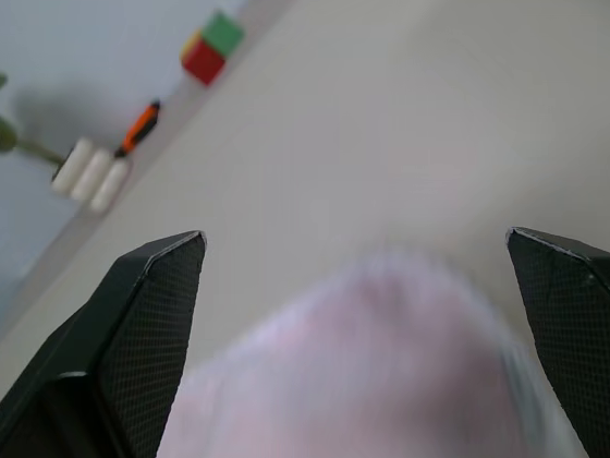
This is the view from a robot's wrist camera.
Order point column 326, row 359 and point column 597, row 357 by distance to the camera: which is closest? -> Point column 597, row 357
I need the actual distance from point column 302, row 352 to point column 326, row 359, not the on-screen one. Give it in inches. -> ~0.6 in
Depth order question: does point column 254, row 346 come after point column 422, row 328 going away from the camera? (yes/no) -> Yes
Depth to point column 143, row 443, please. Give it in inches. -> ~2.6 in
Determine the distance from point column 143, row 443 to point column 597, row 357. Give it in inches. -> ~2.8 in
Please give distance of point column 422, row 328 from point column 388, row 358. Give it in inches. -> ~0.6 in
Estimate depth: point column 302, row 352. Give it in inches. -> ~7.3 in
